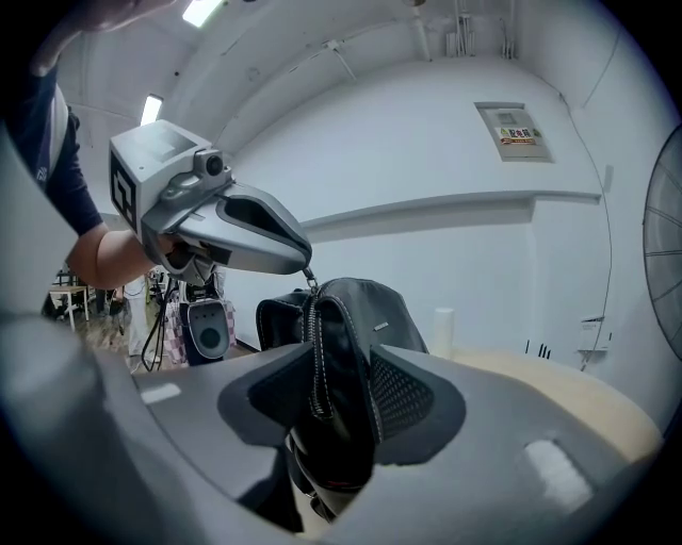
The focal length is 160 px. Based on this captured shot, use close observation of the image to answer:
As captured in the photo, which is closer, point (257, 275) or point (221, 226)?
point (221, 226)

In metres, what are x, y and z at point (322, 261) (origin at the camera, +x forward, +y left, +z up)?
(1.297, 0.158, 0.056)

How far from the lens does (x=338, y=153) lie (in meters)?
1.086

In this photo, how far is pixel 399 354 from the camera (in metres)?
0.075

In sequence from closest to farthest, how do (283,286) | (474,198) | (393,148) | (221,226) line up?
(221,226)
(474,198)
(393,148)
(283,286)

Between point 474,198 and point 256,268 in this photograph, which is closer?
point 256,268

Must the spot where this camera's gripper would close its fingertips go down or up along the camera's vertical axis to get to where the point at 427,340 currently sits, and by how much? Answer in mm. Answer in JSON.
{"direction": "down", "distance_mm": 415}

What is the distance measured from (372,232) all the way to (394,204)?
248 millimetres

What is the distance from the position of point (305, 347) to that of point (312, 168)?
1.434m

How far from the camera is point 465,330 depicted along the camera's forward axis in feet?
2.666

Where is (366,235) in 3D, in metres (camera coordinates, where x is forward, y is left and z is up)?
(1.125, -0.172, 0.231)

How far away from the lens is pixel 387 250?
3.458 ft

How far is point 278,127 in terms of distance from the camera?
58.12 inches

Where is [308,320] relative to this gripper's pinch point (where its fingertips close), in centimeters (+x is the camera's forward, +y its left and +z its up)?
(0.7, 1.7, 1.4)

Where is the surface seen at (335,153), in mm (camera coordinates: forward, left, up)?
(1102, 52, 894)

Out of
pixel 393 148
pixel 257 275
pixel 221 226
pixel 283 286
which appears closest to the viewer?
pixel 221 226

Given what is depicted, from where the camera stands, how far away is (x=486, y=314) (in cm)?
75.2

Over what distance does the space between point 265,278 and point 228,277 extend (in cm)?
94.7

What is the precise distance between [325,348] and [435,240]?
102.1 cm

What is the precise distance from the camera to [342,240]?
1.210 meters

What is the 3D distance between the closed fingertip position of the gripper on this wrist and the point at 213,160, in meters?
0.190

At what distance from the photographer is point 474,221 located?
2.571ft

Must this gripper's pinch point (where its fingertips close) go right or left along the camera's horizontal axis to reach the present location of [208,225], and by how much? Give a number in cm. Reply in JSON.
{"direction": "left", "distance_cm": 9.8}

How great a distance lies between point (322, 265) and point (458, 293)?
3.251ft

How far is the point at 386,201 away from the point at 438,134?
576mm

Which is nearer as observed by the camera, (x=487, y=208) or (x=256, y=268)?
(x=256, y=268)

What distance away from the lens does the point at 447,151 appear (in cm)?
73.6
